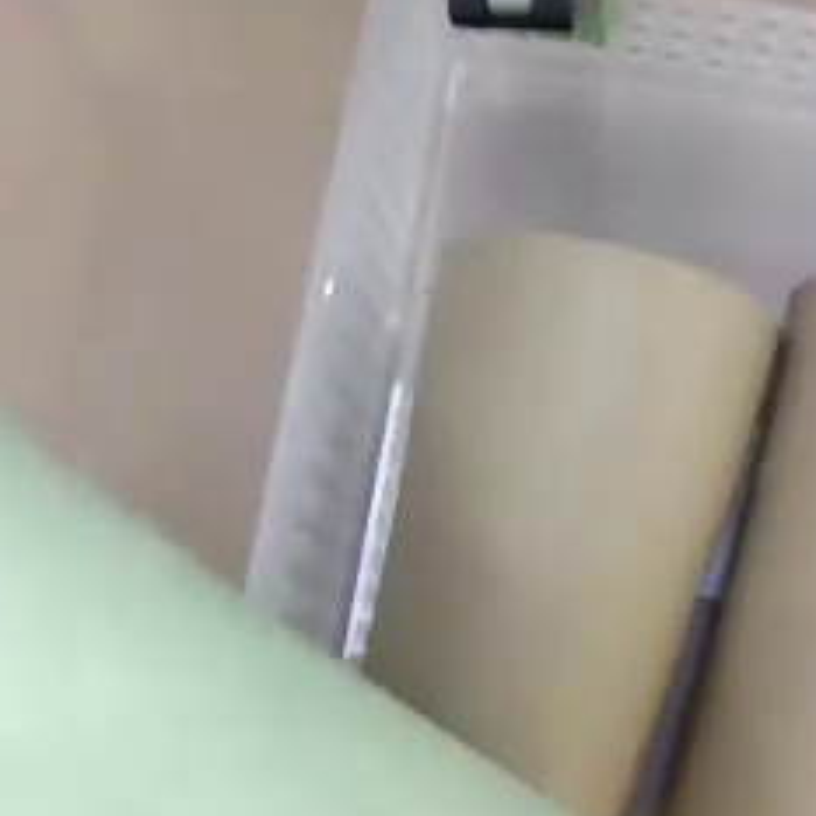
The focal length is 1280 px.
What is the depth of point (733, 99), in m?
0.368
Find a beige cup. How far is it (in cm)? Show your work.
Position in the image: (593, 372)
Opposite edges: (405, 478), (701, 564)
Apparent size = √((701 − 405)² + (564 − 478)²) = 308 px
Physical size ≈ 6.8 cm
Depth = focal length × physical size ÷ apparent size = 1280 × 6.8 ÷ 308 = 28.3 cm
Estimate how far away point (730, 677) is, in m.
0.276
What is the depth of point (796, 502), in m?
0.270
